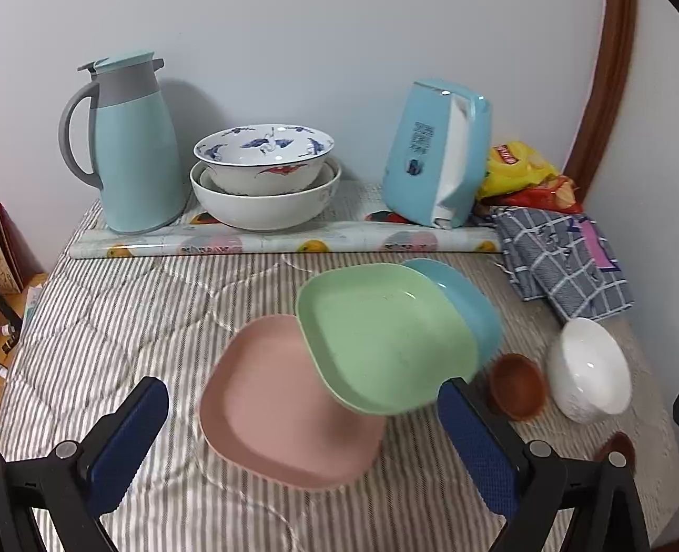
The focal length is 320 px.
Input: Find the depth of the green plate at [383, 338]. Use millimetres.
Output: 279 millimetres
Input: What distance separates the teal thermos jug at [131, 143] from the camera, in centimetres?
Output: 30.4 centimetres
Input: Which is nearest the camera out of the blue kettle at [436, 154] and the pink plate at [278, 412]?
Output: the pink plate
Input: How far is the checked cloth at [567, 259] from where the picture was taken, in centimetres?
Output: 40.4 centimetres
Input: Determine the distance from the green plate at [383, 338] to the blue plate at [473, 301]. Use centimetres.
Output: 13.2 centimetres
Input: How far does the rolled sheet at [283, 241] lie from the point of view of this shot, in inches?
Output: 14.8 inches
